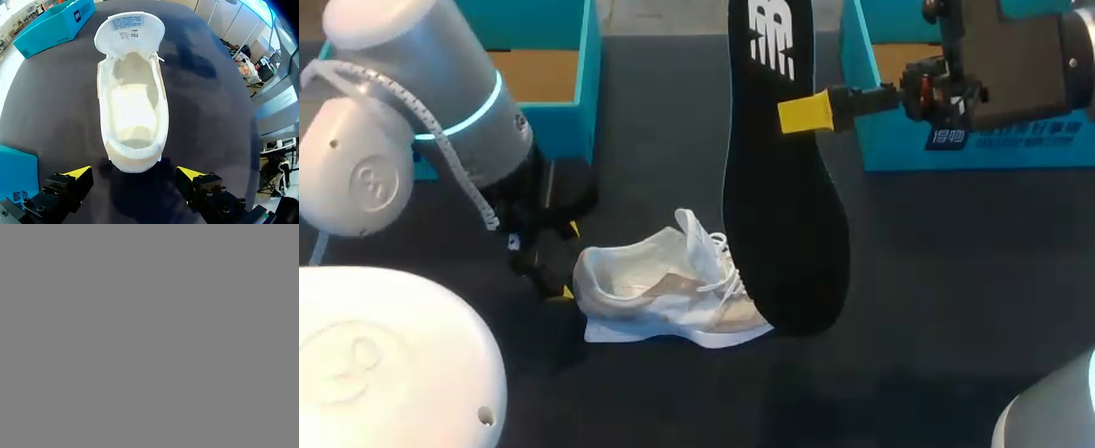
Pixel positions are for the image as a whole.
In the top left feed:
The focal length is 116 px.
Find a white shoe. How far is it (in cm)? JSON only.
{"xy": [133, 100], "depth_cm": 21.9}
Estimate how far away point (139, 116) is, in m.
0.213
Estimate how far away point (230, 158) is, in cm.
20.0
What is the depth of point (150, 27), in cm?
9.1
